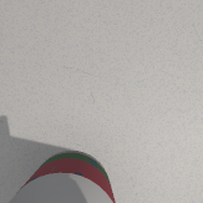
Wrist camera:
Query: What distance is there between the point at 130,176 and the point at 78,192? (Unit: inches) Roughly is fine. Leave out the unit.
Result: 5
Query: camera to the point at 78,192 distance pls
(Unit: inches) Roughly is fine. Leave out the unit.
Result: 7
Query: Could you estimate how far the point at 176,85 is from the camera? (Unit: inches) Roughly is fine. Leave out the unit.
Result: 12
Query: distance the point at 176,85 and the point at 157,3
(Unit: inches) Roughly is fine. Leave out the unit.
Result: 3
Query: How far does the camera sit from the point at 130,176? (Unit: inches) Roughly is fine. Leave out the unit.
Result: 12
Query: Determine whether the point at 157,3 is positioned at a distance of less than 9 inches from the camera.
Result: no
